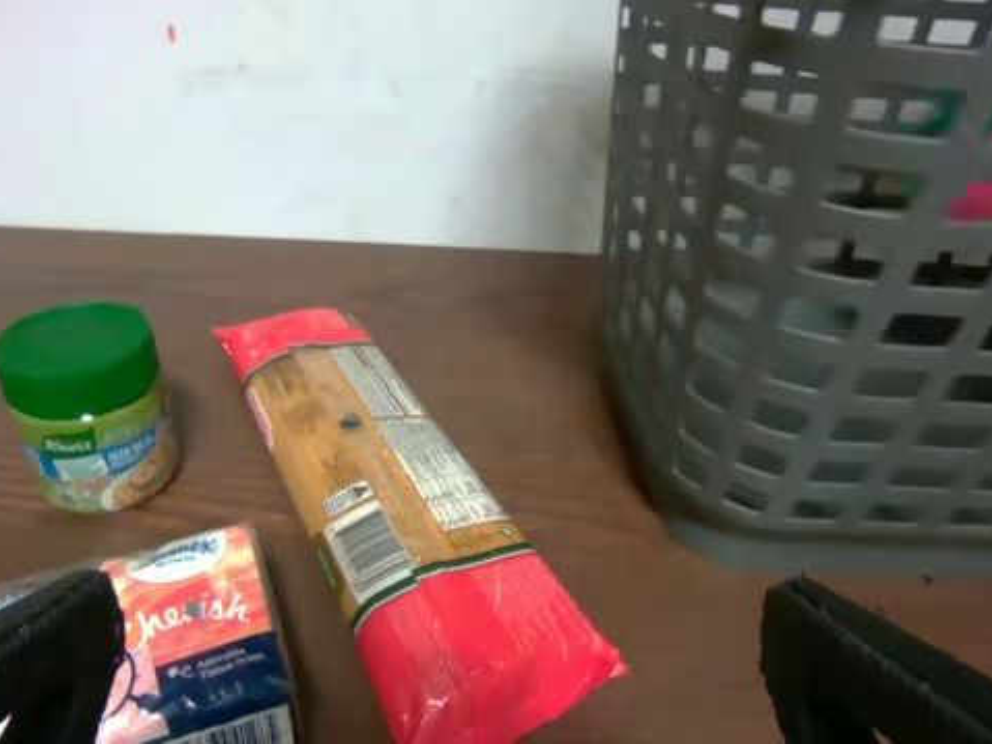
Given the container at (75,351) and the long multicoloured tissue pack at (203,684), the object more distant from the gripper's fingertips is the container.
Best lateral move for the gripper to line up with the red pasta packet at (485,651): right.
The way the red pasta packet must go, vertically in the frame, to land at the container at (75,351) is up.
